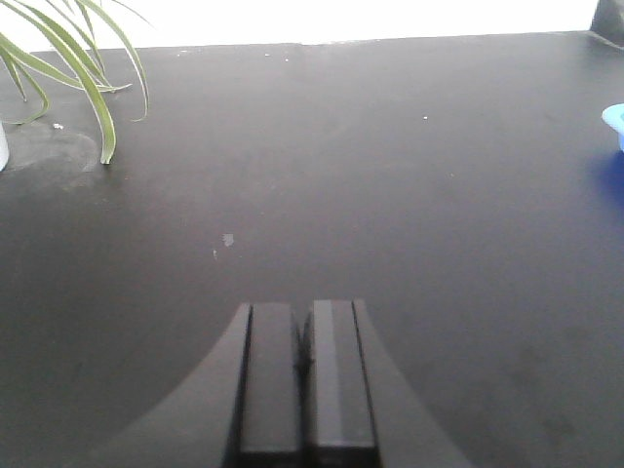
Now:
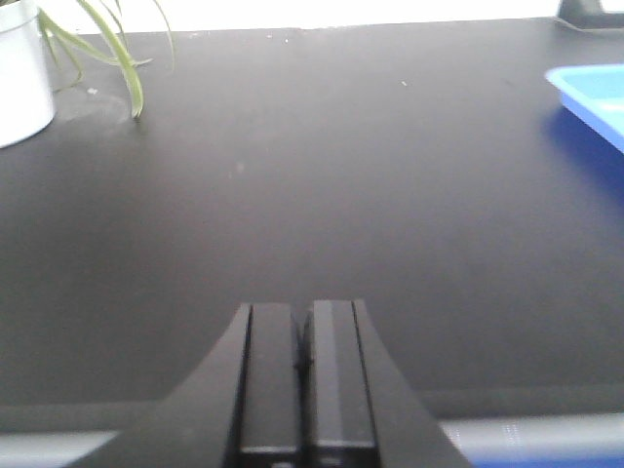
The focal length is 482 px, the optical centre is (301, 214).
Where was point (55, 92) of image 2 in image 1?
[14, 128]
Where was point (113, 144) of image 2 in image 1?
[74, 203]
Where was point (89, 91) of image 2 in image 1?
[54, 125]
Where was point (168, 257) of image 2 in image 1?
[127, 394]
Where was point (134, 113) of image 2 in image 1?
[103, 159]
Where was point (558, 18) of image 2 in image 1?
[592, 32]
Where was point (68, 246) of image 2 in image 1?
out of view
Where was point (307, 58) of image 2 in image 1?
[311, 83]
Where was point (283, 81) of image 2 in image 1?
[283, 113]
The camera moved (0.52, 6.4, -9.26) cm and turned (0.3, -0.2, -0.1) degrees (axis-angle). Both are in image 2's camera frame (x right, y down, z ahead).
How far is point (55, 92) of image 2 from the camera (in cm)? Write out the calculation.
Same point in image 1: (14, 128)
Lens distortion: small
With the camera's turn undone = (14, 128) rotated by (-0.3, 0.2, 0.1) degrees = (17, 130)
Parallax in x = 17 − 55 = -38 px
Pixels from centre = 17 − 301 = -284 px
Depth = (focal length × move right − pixels from centre × move ahead) / parallax = (482 × 0.52 − (-284) × (-9.26)) / (-38) = (250.64 − 2629.84) / (-38) = -2379.2 / (-38) = 62.6 cm
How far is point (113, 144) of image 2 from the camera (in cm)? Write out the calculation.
Same point in image 1: (74, 203)
Lens distortion: small
With the camera's turn undone = (74, 203) rotated by (-0.3, 0.2, 0.1) degrees = (76, 205)
Parallax in y = 205 − 144 = 61 px
Pixels from centre = 205 − 214 = -9 px
Depth = (focal length × move down − pixels from centre × move ahead) / parallax = (482 × 6.4 − (-9) × (-9.26)) / 61 = (3084.8 − 83.34) / 61 = 3001.46 / 61 = 49.2 cm
